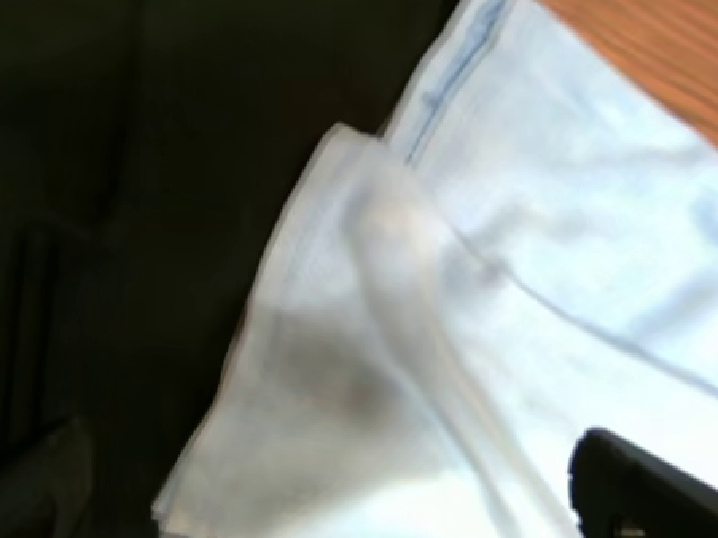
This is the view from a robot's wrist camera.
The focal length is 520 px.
The range from the camera to the spot at pixel (704, 462) is 21.2cm.
The camera's distance to the spot at pixel (675, 3) comes out to 18.6cm.
Between the spot at pixel (448, 306) and the spot at pixel (591, 473), the more distant from the lens is the spot at pixel (448, 306).
Seen from the camera, the spot at pixel (529, 400) lies at a depth of 19.8cm.
The actual distance between the spot at pixel (675, 3) and the spot at pixel (448, 306) is close to 13.4cm.
The Euclidean distance from the spot at pixel (636, 319) to the spot at pixel (591, 473) measures 12.7cm.
From the spot at pixel (704, 462) to the spot at pixel (562, 85) it is 16.0cm.
